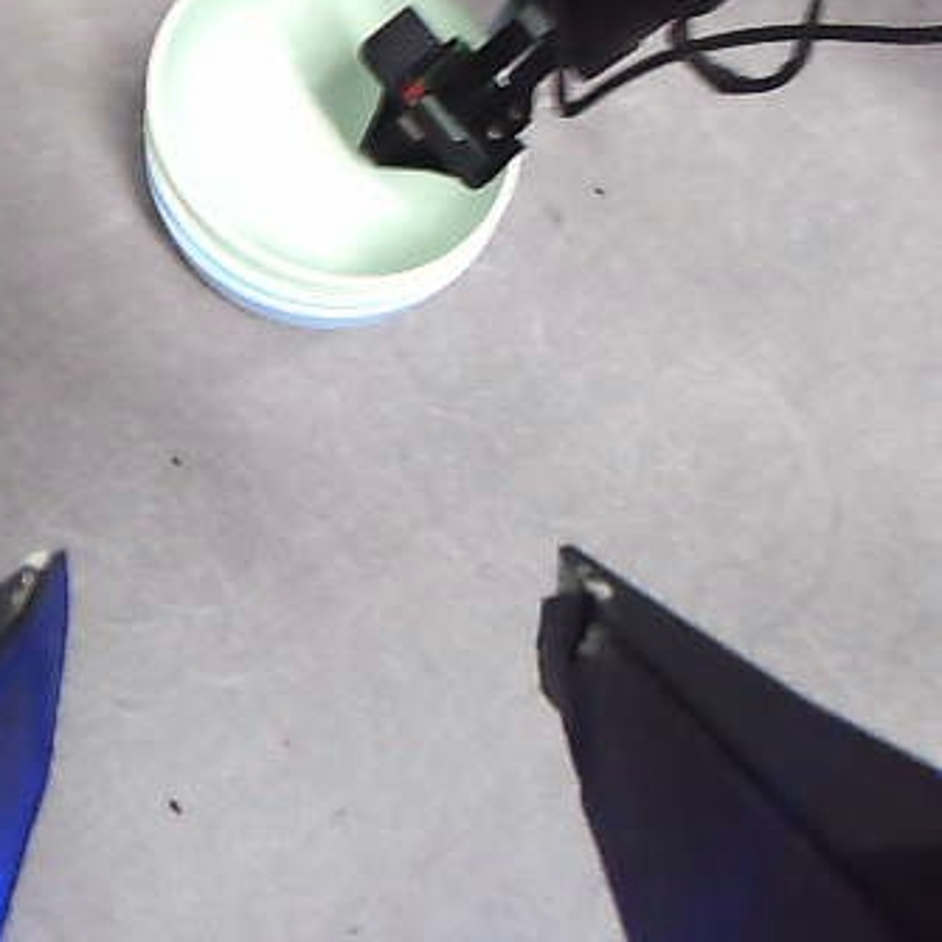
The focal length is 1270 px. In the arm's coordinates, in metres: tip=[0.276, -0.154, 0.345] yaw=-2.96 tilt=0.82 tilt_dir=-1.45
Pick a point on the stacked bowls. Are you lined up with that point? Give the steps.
Stacked bowls: pixel (305, 153)
Spot straight below the gripper: (244, 852)
Error right in the picture ≈ 0.017 m
Error up in the picture ≈ 0.254 m
Picture right, in the arm's axes = (cos(yaw), sin(yaw)) = (cos(-2.96), sin(-2.96)) = (-0.984, -0.181)
Picture up, in the arm's axes = (-sin(yaw), cos(yaw)) = (0.181, -0.984)
Move = error right * picture right + error up * picture up = 0.017 * (-0.984, -0.181) + 0.254 * (0.181, -0.984) = (0.029, -0.253) m
Goal = tip + move = (0.276, -0.154) + (0.029, -0.253) = (0.305, -0.407) m
Distance to move = sqrt(0.029^2 + (-0.253)^2) = 0.255 m
Lined up (within 0.02 m)? 0.255 >= 0.02, so no
